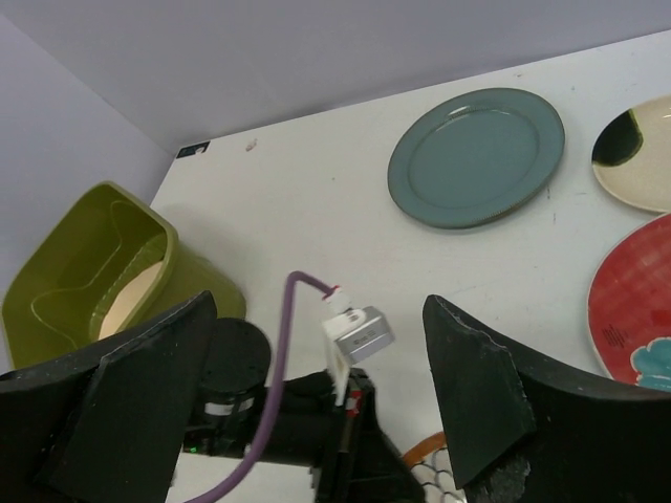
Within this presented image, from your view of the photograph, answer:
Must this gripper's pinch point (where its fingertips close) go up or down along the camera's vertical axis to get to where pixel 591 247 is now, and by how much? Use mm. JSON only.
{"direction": "up", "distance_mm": 26}

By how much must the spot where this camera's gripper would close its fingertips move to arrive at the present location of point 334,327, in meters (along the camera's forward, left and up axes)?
(0.164, -0.006, -0.037)

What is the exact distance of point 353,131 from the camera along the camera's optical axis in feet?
2.280

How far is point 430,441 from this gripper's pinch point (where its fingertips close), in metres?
0.301

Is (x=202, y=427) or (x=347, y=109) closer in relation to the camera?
(x=202, y=427)

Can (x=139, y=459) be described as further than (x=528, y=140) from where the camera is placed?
No

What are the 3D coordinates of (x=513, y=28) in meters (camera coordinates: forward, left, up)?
(0.546, -0.238, 0.308)

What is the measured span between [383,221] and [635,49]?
370 millimetres

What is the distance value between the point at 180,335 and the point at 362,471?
0.270 meters

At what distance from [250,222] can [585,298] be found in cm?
51.7

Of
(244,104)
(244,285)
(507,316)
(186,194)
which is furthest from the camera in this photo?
(186,194)

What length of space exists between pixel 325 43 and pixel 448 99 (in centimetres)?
21.2

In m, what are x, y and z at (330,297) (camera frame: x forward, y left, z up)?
(0.353, 0.004, -0.034)

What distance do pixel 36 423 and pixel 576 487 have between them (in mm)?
82

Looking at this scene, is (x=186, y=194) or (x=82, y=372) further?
(x=186, y=194)

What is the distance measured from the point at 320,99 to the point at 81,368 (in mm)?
745

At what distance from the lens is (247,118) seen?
0.856 meters

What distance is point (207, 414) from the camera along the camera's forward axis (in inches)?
10.55

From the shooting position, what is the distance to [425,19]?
0.566m

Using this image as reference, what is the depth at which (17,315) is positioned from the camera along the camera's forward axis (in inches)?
26.11

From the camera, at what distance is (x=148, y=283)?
65.6 cm

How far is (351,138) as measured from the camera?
68.7 cm

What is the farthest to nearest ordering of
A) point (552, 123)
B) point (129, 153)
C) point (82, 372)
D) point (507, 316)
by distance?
point (129, 153), point (552, 123), point (507, 316), point (82, 372)

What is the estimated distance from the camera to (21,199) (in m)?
0.762

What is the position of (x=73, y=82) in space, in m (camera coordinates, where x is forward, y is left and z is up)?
(0.840, 0.543, 0.363)

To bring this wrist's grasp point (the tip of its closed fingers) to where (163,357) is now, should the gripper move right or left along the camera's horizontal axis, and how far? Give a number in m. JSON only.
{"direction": "left", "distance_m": 0.038}

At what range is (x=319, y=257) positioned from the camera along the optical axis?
59.3 cm
